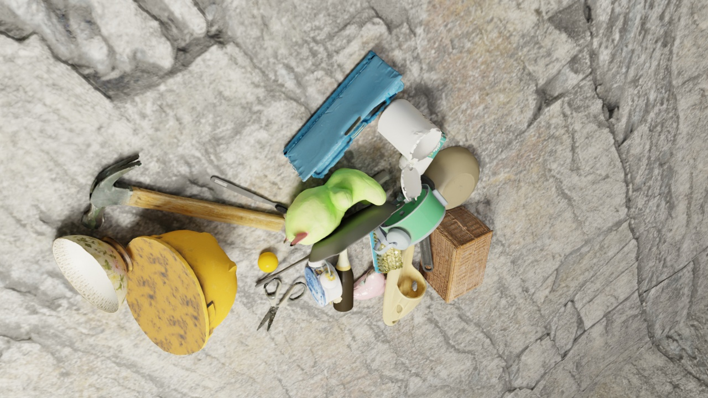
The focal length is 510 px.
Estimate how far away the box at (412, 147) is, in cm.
90.4
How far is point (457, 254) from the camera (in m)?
1.12
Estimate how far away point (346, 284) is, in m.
1.07
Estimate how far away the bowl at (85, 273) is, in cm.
80.4
